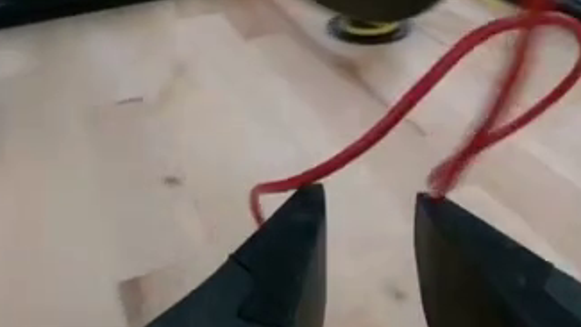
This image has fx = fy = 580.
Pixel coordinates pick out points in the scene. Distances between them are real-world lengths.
Prompt: From point (555, 120), how far is point (410, 258)?
Response: 14.6 cm

Prompt: Check if point (149, 52) is closer to camera than point (311, 197). Answer yes or no.
Response: No

Prompt: Has point (555, 120) got more than 80 cm of space between it and the camera? Answer yes or no.
Response: No

Prompt: how far away is point (154, 311) from point (149, 52)
Response: 24.7 cm

Prompt: Tell me how far into the scene point (410, 258) sits, measured from the camera.
Response: 25.4 cm

Prompt: What is the depth value of point (49, 301)?
Response: 24.8 cm

